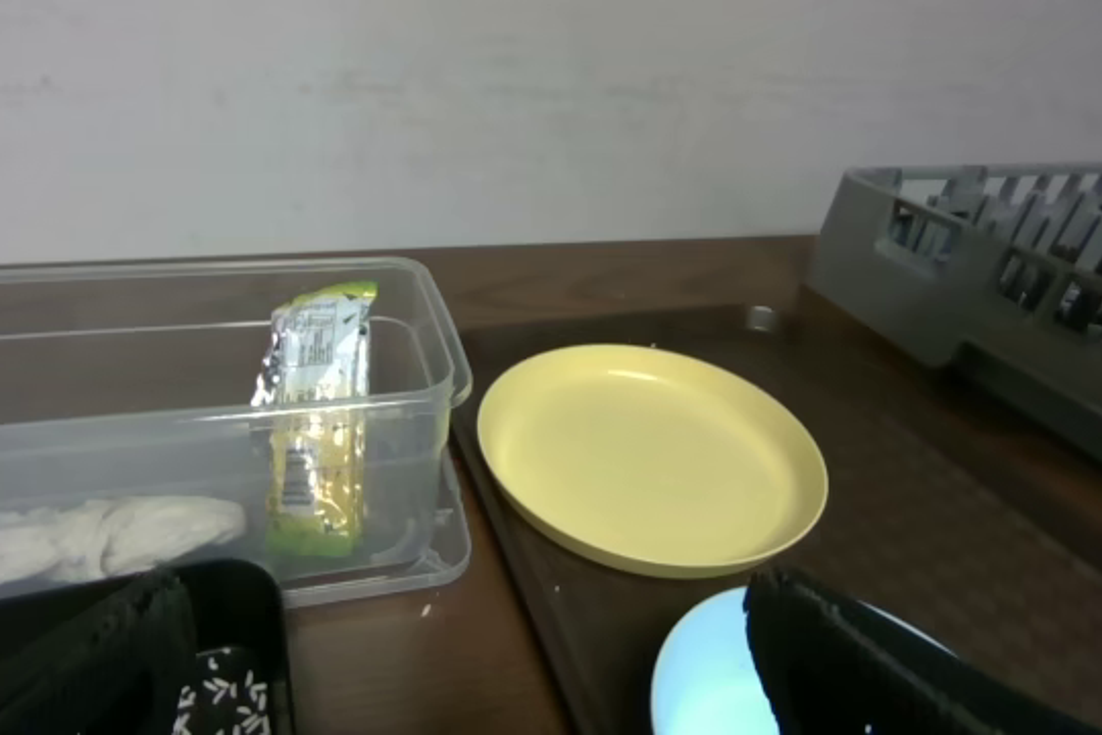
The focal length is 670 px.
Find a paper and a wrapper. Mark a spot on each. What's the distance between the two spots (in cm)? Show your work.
Paper: at (84, 550), depth ≈ 25.2 cm
Wrapper: at (315, 417), depth ≈ 24.1 cm
Offset across the image ≈ 10.5 cm
Depth offset = 25.2 - 24.1 = 1.1 cm
Straight-line distance = sqrt(offset across the image^2 + depth offset^2) = sqrt(10.5^2 + 1.1^2) = 10.6 cm
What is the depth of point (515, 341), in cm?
46.5
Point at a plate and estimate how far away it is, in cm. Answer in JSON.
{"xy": [649, 454], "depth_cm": 37.4}
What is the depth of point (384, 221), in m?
0.597
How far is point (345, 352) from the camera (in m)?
0.310
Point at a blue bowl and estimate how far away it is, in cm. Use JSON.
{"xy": [707, 664], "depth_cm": 23.8}
